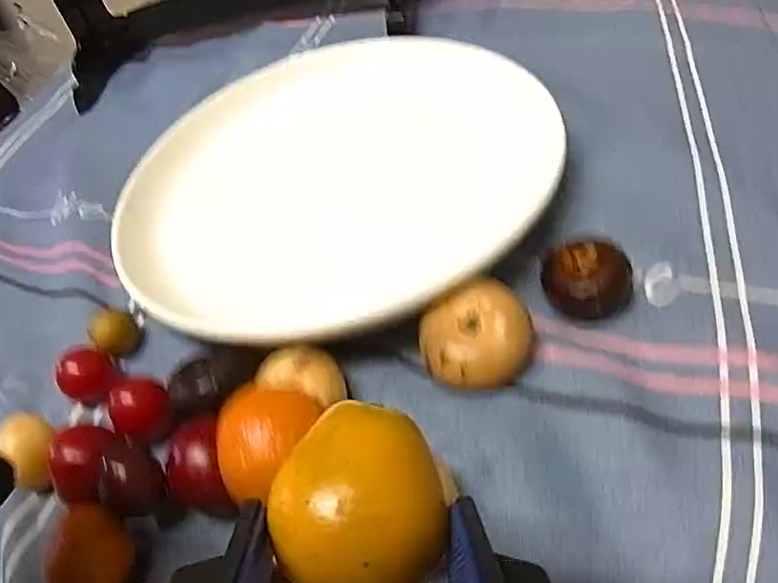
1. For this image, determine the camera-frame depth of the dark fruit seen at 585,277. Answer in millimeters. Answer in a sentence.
The camera sees the dark fruit seen at 585,277 at a depth of 234 millimeters.
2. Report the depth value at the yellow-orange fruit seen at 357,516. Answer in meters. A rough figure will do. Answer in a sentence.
In camera coordinates, the yellow-orange fruit seen at 357,516 has a depth of 0.11 meters.
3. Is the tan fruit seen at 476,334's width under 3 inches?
yes
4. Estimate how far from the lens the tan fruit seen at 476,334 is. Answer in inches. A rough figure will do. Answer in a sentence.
Relative to the camera, the tan fruit seen at 476,334 sits at a depth of 9 inches.
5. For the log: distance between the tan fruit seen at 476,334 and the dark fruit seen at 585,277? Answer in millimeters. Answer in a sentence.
The Euclidean distance from the tan fruit seen at 476,334 to the dark fruit seen at 585,277 measures 57 millimeters.
